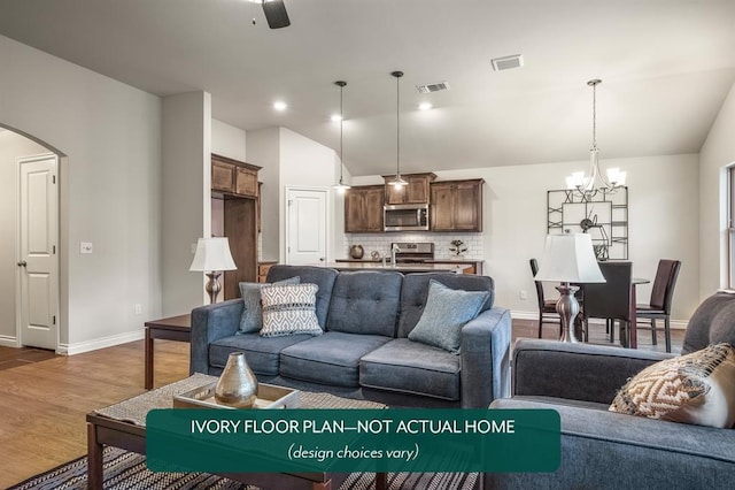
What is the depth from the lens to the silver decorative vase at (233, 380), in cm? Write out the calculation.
Opposite edges: (236, 351), (237, 408)
Actual span across the line of sight ≈ 22.4 cm
Span in the image = sqrt((237 - 236)^2 + (408 - 351)^2) = 57 px
Focal length ≈ 410 px
Depth = focal length * actual span / span in the image = 410 * 22.4 / 57 = 161.1 cm
